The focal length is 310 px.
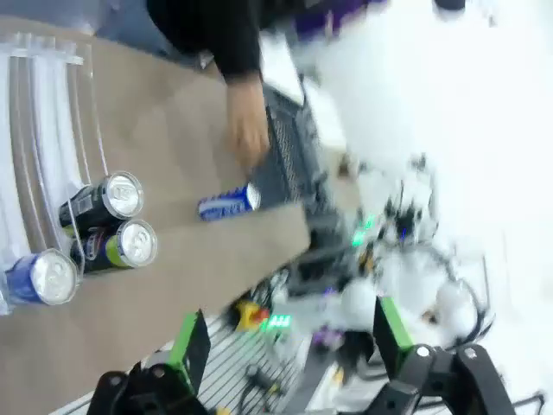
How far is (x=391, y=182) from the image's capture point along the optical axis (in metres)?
4.33

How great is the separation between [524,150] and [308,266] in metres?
3.42

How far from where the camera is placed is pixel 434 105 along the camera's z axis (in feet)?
12.56

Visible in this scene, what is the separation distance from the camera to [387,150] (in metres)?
4.28

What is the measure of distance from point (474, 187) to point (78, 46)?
4522mm

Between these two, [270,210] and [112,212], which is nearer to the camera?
[112,212]

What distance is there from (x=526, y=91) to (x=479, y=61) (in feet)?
2.70

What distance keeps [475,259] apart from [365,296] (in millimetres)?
3776

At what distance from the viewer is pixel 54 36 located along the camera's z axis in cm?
36.5

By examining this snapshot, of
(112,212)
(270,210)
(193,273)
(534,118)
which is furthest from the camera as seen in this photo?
(534,118)

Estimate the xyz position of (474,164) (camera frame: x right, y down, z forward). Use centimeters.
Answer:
(266.5, -81.9, 373.0)

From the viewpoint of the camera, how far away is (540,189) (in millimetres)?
3254

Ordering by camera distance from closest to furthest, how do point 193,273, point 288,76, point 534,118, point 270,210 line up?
point 193,273
point 270,210
point 288,76
point 534,118

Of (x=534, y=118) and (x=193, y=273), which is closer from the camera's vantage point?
(x=193, y=273)

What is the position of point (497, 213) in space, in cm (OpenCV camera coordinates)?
(296.3, -13.4, 362.1)

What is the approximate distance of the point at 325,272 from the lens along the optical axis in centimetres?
328.7

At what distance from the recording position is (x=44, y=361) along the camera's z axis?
0.29 meters

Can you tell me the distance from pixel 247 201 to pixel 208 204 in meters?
0.09

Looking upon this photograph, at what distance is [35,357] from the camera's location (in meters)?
0.28

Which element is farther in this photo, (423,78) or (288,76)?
(423,78)

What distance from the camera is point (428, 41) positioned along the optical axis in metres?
3.61

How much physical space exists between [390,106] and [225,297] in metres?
4.23

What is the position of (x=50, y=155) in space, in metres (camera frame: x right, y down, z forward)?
(-0.343, -0.101, 0.364)
